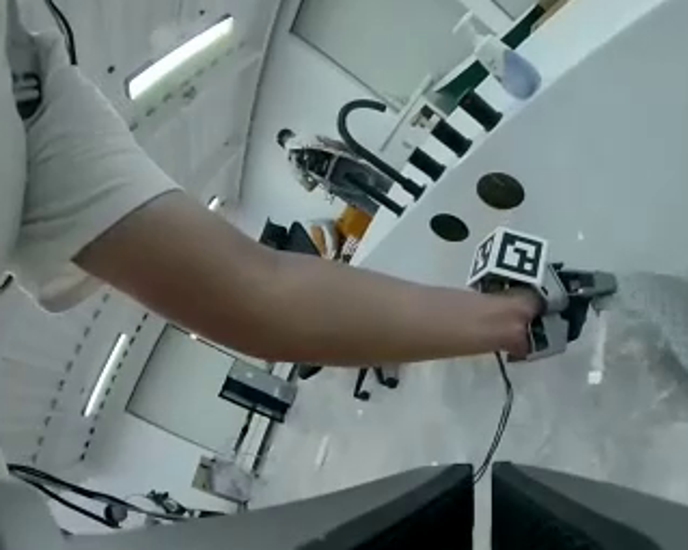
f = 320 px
Where along the depth axis is the surface at (x=462, y=378), counting from the camera (metres)? Use a full sentence.
Answer: The depth of the surface at (x=462, y=378) is 1.19 m.
Where along the depth axis is the surface at (x=615, y=24), counting from the camera (metres)? Use a full sentence.
Answer: The depth of the surface at (x=615, y=24) is 0.31 m.
Where along the depth axis is the surface at (x=367, y=320), counting from the camera (metres)? Use a full sentence.
Answer: The depth of the surface at (x=367, y=320) is 0.32 m.
Where along the depth axis is the surface at (x=419, y=104), counting from the camera (metres)? Use a full sentence.
Answer: The depth of the surface at (x=419, y=104) is 3.25 m.
Where along the depth axis is the surface at (x=262, y=65), counting from the camera (metres)? Use a full sentence.
Answer: The depth of the surface at (x=262, y=65) is 4.37 m.
Where along the depth axis is the surface at (x=361, y=130), counting from the camera (metres)? Use a full sentence.
Answer: The depth of the surface at (x=361, y=130) is 4.52 m.
How far is the surface at (x=331, y=67) from where the picture was taken (metres)? Use a full sentence.
Answer: The surface at (x=331, y=67) sits 3.99 m from the camera.
What is the direct line distance between the surface at (x=331, y=67) and the surface at (x=262, y=65) (metres)? Use a full sentence.
Answer: A straight line from the surface at (x=331, y=67) to the surface at (x=262, y=65) would be 1.05 m long.
